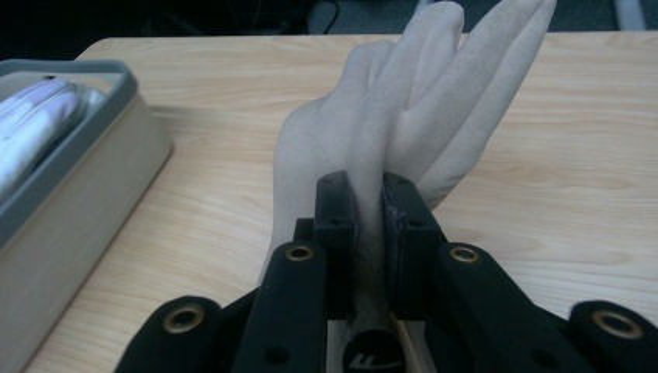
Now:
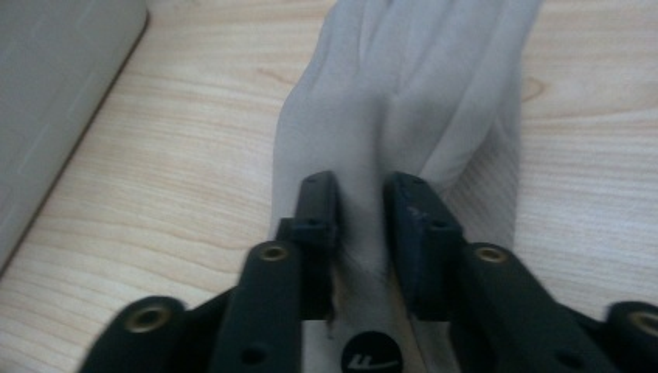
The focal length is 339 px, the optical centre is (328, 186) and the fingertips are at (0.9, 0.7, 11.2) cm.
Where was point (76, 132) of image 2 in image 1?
[115, 230]
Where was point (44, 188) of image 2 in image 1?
[89, 269]
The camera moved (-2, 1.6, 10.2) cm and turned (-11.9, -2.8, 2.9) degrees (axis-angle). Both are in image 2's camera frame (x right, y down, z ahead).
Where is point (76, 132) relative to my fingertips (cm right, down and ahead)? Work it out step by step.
In image 1: (115, 230)
Lens distortion: small
With the camera's turn undone = (115, 230) rotated by (11.9, 2.8, -2.9) degrees = (140, 169)
Shift in x = 140 - 76 = 64 px
Pixels from centre = 140 - 328 = -188 px
Depth = (focal length * move right - pixels from centre * move ahead) / shift = (339 * (-2) - (-188) * 10.2) / 64 = (-678 - (-1917.6)) / 64 = 1239.6 / 64 = 19.4 cm
Right of the camera ~ -14.6 cm
Down from the camera ~ -3.1 cm
Offset = (right, down, depth) - fingertips = (-14.6, -3.1, 19.4) - (0.9, 0.7, 11.2) = (-15.5, -3.8, 8.2) cm
Between the fingers? no
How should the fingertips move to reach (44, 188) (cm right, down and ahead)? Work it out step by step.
In image 1: (89, 269)
Lens distortion: small
With the camera's turn undone = (89, 269) rotated by (11.9, 2.8, -2.9) degrees = (122, 206)
Shift in x = 122 - 44 = 78 px
Pixels from centre = 122 - 328 = -206 px
Depth = (focal length * move right - pixels from centre * move ahead) / shift = (339 * (-2) - (-206) * 10.2) / 78 = (-678 - (-2101.2)) / 78 = 1423.2 / 78 = 18.2 cm
Right of the camera ~ -15.5 cm
Down from the camera ~ 0.2 cm
Offset = (right, down, depth) - fingertips = (-15.5, 0.2, 18.2) - (0.9, 0.7, 11.2) = (-16.4, -0.5, 7.0) cm
Between the fingers? no
